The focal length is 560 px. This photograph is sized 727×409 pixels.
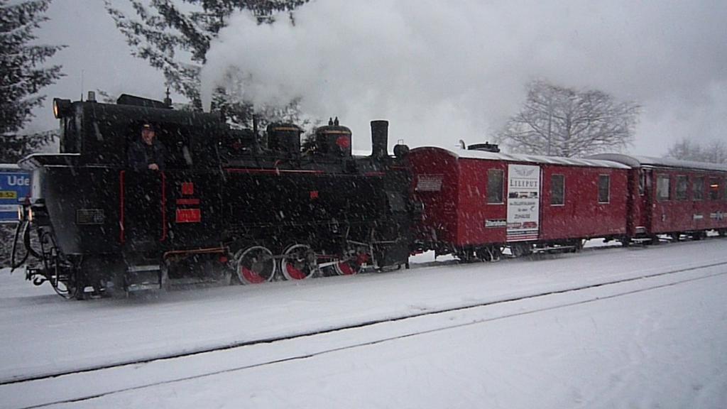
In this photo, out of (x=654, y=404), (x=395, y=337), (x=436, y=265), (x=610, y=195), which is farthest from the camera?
(x=610, y=195)

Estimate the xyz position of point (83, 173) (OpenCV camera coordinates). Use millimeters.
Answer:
(-3516, -388, 7039)

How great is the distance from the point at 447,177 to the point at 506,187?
5.19 feet

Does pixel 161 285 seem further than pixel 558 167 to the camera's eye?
No

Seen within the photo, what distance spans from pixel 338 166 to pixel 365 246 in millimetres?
1653

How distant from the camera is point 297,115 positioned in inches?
492

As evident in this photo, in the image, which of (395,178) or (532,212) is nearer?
(395,178)

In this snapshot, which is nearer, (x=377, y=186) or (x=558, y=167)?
(x=377, y=186)

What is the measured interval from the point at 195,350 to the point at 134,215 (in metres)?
2.72

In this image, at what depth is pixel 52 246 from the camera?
293 inches

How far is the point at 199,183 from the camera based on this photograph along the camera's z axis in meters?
7.90

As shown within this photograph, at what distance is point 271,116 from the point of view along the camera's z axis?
11.6 meters

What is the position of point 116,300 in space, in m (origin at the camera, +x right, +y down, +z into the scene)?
(-3.47, 1.35, 7.88)

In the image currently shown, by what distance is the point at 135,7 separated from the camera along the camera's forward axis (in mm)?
13930

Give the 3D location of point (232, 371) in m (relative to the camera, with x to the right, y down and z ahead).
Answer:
(-1.13, 1.45, 4.86)

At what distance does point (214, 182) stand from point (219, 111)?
1103 mm

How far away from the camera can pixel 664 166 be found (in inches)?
691

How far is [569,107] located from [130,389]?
26893 mm

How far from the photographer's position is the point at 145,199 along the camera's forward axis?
7.46m

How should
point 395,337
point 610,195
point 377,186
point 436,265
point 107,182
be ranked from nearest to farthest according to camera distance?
1. point 395,337
2. point 107,182
3. point 377,186
4. point 436,265
5. point 610,195

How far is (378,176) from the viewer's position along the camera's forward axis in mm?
10453

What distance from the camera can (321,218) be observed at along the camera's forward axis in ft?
31.8

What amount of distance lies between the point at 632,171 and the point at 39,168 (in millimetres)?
15255
